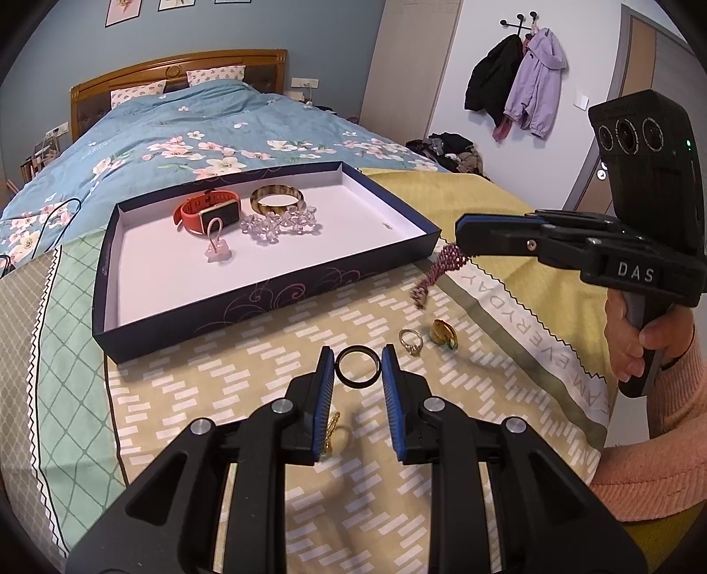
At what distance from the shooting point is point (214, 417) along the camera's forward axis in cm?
12.3

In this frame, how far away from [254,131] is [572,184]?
1.62 metres

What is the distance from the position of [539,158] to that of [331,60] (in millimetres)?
1916

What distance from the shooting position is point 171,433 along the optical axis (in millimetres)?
107

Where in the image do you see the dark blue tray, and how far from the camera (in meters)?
(265,300), 0.174 meters

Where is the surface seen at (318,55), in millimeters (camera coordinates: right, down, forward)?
(-329, -2005, 1733)

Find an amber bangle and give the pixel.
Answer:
(276, 199)

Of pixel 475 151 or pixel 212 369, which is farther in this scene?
pixel 475 151

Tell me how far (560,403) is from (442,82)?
7.174ft

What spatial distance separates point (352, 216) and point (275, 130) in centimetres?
84.6

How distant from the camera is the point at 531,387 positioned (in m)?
0.17

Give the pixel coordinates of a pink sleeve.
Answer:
(681, 397)

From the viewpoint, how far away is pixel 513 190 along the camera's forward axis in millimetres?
1443

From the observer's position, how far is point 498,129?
1329 millimetres

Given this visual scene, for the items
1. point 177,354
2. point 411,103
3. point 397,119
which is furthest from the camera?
point 397,119

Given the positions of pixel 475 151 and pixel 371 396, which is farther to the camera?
pixel 475 151

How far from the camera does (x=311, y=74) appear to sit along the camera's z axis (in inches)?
72.84

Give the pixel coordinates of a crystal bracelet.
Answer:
(279, 226)

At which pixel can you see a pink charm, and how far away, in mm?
[217,252], 211 mm

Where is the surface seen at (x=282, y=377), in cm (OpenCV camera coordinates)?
(-4.4, 5.6, 15.2)

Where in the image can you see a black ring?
(358, 373)

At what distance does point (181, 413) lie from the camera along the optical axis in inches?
4.66

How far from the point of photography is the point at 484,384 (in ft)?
0.56
